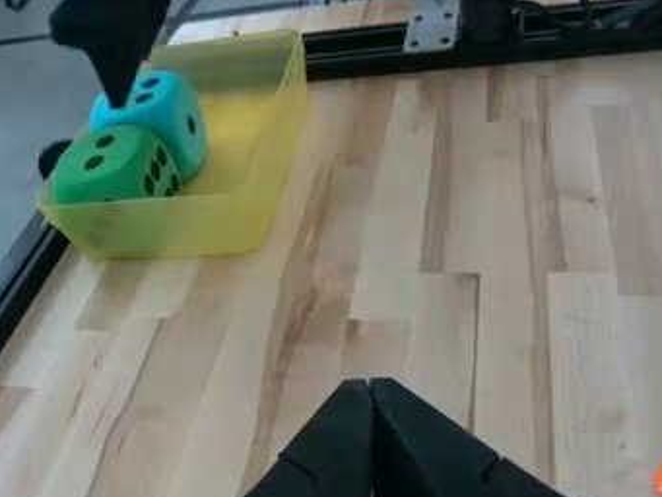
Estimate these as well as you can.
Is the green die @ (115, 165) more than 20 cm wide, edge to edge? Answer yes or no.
No.
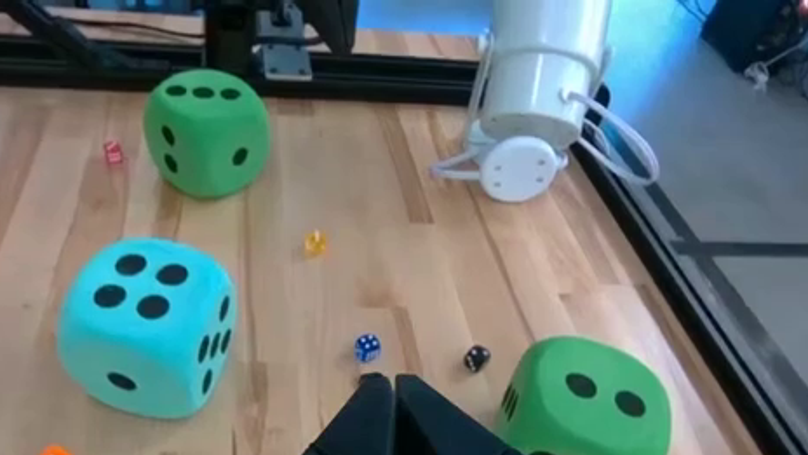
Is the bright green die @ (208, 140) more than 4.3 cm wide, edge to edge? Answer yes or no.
Yes.
